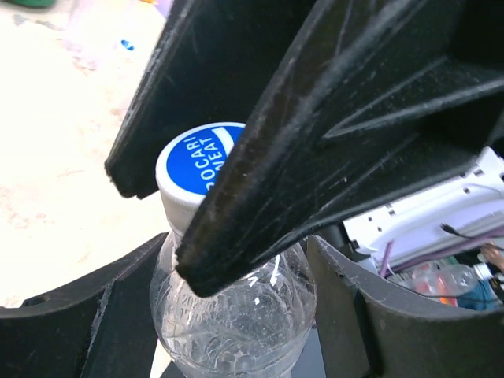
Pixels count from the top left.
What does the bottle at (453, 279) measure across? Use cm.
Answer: 6.8 centimeters
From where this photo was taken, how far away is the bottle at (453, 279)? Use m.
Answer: About 0.693 meters from the camera.
